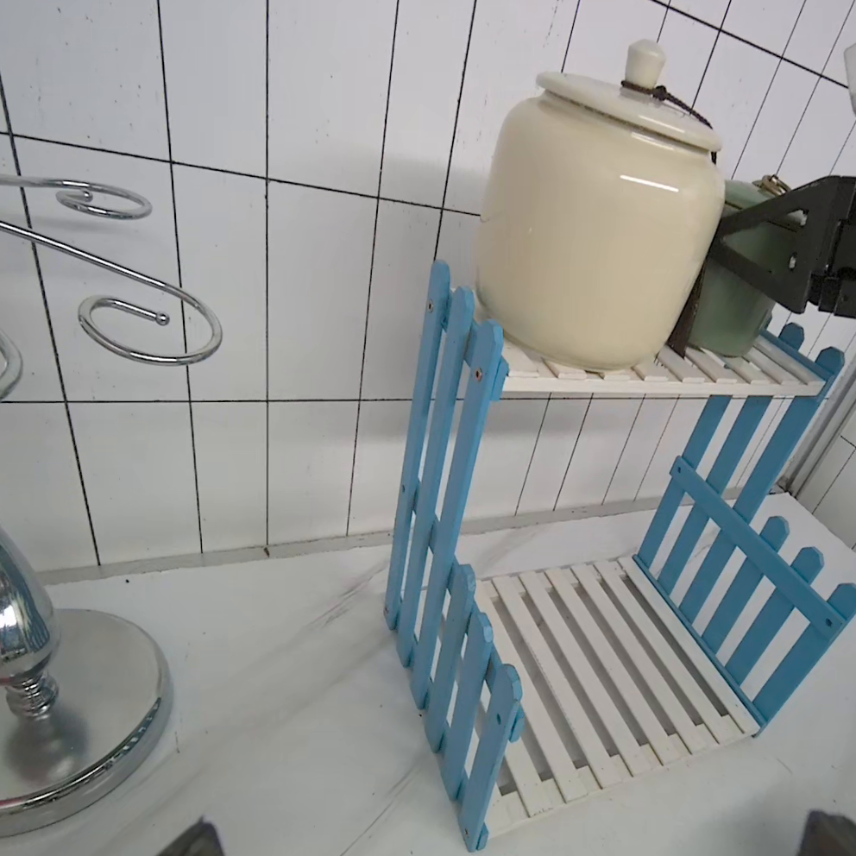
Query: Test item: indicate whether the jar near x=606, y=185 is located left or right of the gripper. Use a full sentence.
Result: Compared with the jaws, the jar near x=606, y=185 is off to the right.
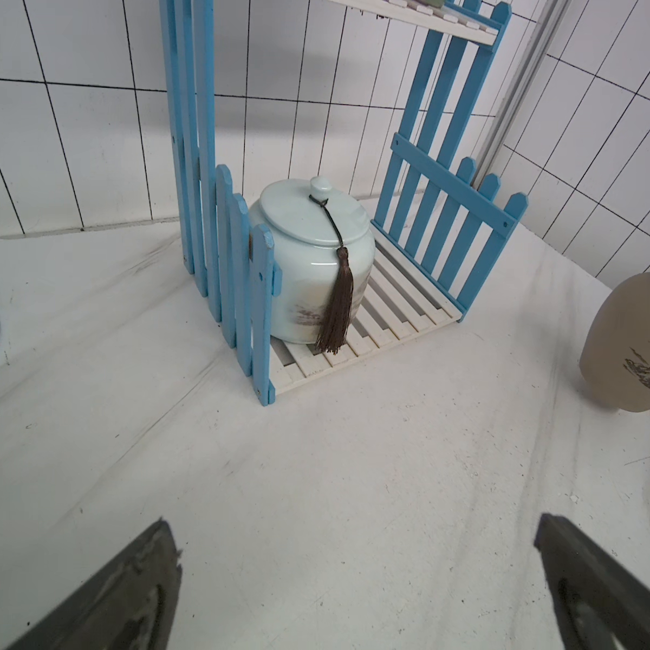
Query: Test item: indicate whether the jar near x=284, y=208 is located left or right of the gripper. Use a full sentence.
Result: Compared with the jaws, the jar near x=284, y=208 is off to the left.
